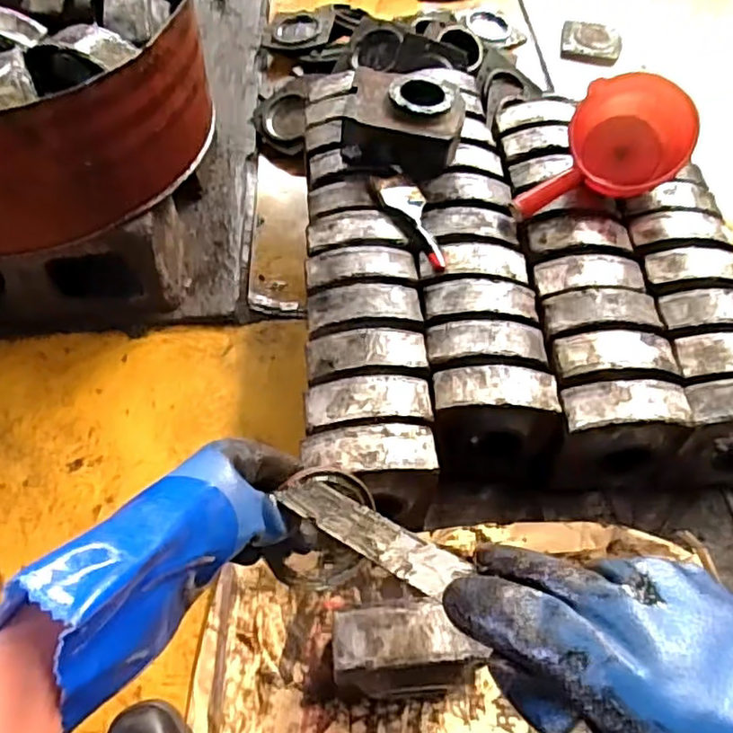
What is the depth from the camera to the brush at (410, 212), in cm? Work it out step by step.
Opposite edges: (370, 177), (445, 266)
Physical size parallel to the image plane: about 17.0 cm
Size in pixels = sqrt((445 - 370)^2 + (266 - 177)^2) = 116 px
Focal length: about 620 px
Depth = focal length * physical size / size in pixels = 620 * 17.0 / 116 = 90.9 cm
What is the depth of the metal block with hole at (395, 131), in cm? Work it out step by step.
Opposite edges: (344, 109), (460, 140)
Physical size parallel to the image plane: about 18.7 cm
Size in pixels = sqrt((460 - 344)^2 + (140 - 109)^2) = 120 px
Depth = focal length * physical size / size in pixels = 620 * 18.7 / 120 = 96.6 cm
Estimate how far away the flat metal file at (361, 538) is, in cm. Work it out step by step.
Opposite edges: (283, 488), (452, 581)
Physical size parallel to the image plane: about 11.8 cm
Size in pixels = sqrt((452 - 283)^2 + (581 - 488)^2) = 193 px
Depth = focal length * physical size / size in pixels = 620 * 11.8 / 193 = 37.9 cm
